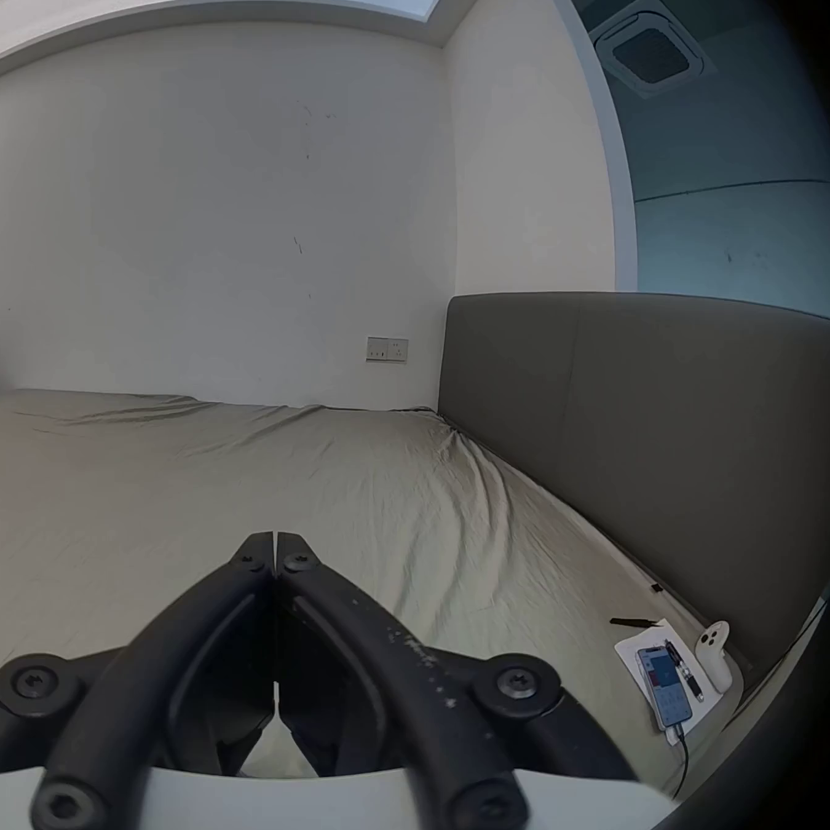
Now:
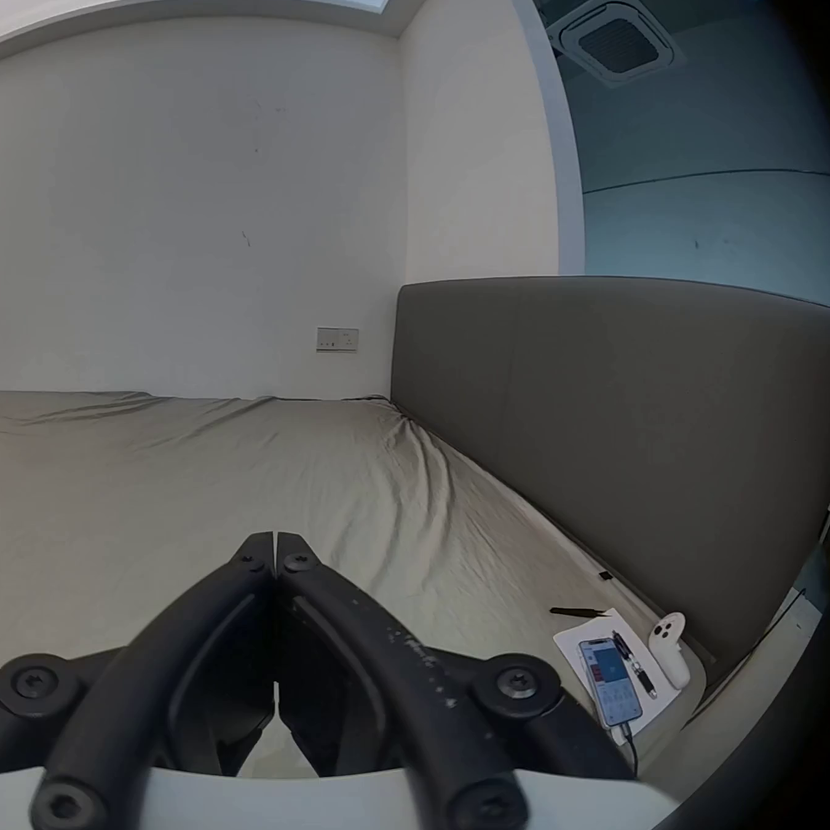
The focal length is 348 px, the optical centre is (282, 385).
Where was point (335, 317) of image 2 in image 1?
[385, 327]
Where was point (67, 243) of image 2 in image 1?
[113, 243]
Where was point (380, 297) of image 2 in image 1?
[429, 309]
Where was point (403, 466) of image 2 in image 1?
[460, 479]
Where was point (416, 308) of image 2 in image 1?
[466, 320]
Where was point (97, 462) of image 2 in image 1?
[148, 467]
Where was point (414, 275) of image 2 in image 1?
[463, 287]
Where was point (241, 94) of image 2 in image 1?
[291, 100]
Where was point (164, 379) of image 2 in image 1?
[210, 384]
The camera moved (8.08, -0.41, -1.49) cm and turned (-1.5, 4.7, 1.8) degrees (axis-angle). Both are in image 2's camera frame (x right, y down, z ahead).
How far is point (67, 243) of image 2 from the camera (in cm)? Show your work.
Same point in image 1: (113, 243)
Lens distortion: too large to triangulate
Depth ≈ 122.6 cm
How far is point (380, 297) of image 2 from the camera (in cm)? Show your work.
Same point in image 1: (429, 309)
Lens distortion: too large to triangulate
Depth ≈ 140.6 cm
